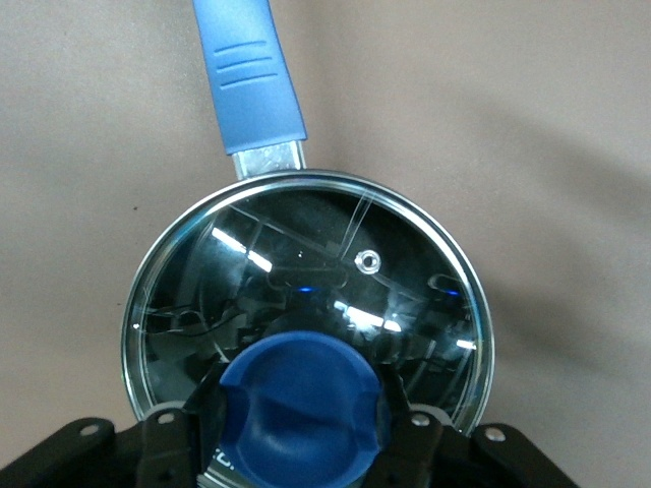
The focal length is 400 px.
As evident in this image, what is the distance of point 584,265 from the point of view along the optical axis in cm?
26.1

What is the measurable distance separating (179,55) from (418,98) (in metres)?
0.151

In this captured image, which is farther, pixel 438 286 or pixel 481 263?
pixel 481 263

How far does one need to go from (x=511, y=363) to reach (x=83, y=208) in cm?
30.6

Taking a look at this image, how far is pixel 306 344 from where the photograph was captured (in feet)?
0.481

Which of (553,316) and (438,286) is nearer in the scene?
(438,286)

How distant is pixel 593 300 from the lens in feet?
0.869

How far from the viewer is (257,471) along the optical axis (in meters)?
0.142

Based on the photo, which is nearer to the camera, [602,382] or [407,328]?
[407,328]

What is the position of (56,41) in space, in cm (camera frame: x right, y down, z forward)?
(-16.7, -12.7, 24.0)

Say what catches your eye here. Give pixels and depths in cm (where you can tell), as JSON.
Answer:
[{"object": "blue knob", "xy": [301, 412], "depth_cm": 14.8}, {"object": "glass lid", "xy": [305, 276]}]

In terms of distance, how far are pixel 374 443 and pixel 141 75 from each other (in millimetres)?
245

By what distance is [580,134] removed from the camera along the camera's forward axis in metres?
0.249

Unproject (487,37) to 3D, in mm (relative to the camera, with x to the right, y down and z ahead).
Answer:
(98, -130, 240)

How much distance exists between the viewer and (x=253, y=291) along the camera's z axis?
0.184m

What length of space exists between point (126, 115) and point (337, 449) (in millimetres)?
229

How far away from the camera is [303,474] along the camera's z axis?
144mm

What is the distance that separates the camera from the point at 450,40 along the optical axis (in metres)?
0.240
